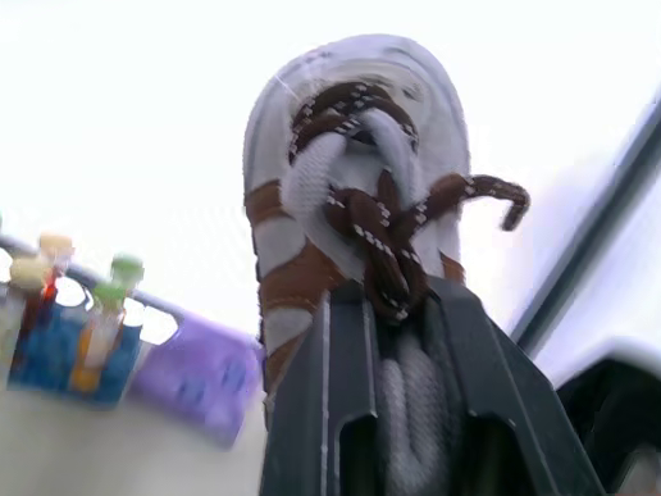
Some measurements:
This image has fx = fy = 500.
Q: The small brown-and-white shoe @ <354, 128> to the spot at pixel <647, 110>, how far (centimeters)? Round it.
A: 83
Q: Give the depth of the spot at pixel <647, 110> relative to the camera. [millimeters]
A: 749
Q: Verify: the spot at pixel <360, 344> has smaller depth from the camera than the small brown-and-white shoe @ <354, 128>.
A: Yes
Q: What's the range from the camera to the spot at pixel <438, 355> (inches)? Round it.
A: 3
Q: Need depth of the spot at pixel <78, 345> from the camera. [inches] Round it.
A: 18
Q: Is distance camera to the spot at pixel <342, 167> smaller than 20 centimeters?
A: Yes
